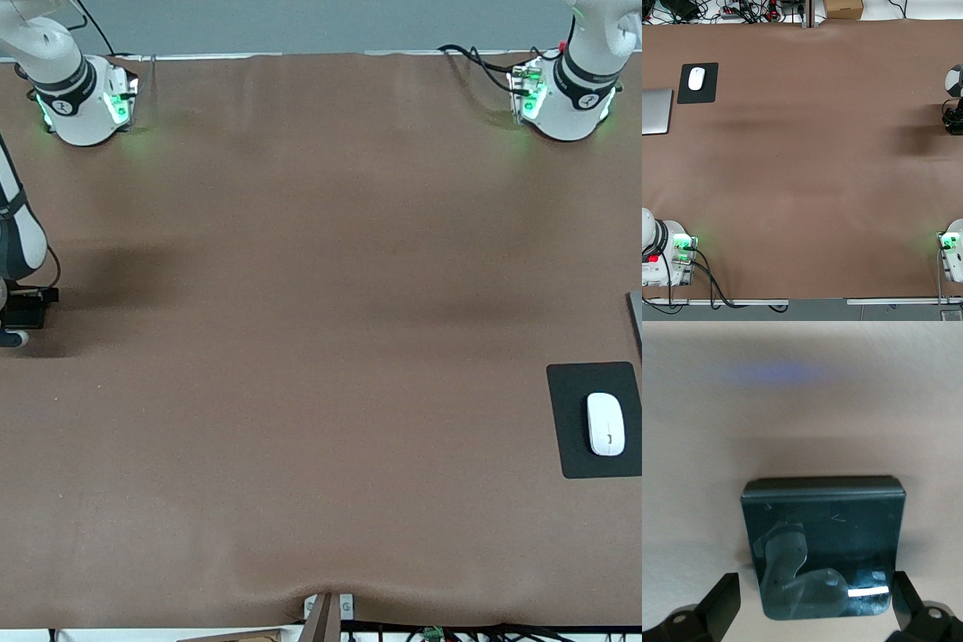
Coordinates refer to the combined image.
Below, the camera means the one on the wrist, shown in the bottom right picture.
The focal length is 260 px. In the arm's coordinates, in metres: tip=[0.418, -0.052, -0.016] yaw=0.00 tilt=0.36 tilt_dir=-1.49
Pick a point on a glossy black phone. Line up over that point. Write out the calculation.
Glossy black phone: at (825, 545)
Where the gripper would land: (816, 576)
Gap right in the image ≈ 0.006 m
Gap up in the image ≈ 0.043 m
Image right, in the arm's axes = (cos(yaw), sin(yaw)) = (cos(0.00), sin(0.00)) = (1.000, 0.000)
Image up, in the arm's axes = (-sin(yaw), cos(yaw)) = (0.000, 1.000)
Move = gap right * image right + gap up * image up = 0.006 * (1.000, 0.000) + 0.043 * (0.000, 1.000) = (0.006, 0.043) m
New position = tip + move = (0.418, -0.052) + (0.006, 0.043) = (0.424, -0.009) m
Distance to move = sqrt(0.006^2 + 0.043^2) = 0.043 m
Lined up before moving (within 0.02 m)? 0.043 >= 0.02, so no
